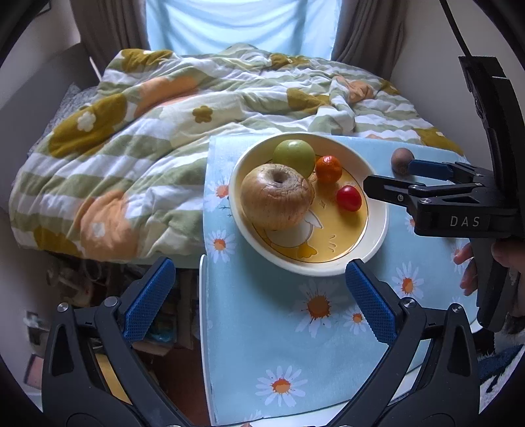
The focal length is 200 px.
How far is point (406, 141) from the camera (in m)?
0.573
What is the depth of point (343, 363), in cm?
15.5
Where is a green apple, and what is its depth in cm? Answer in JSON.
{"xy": [294, 153], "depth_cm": 23.4}
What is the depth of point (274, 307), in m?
0.193
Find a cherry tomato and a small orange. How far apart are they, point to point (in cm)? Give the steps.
Cherry tomato: at (348, 197), depth: about 23.3 cm
Small orange: at (328, 169), depth: about 24.6 cm
Offset across the image: about 4.2 cm
Depth offset = 24.6 - 23.3 = 1.3 cm
Total distance = sqrt(offset across the image^2 + depth offset^2) = sqrt(4.2^2 + 1.3^2) = 4.4 cm
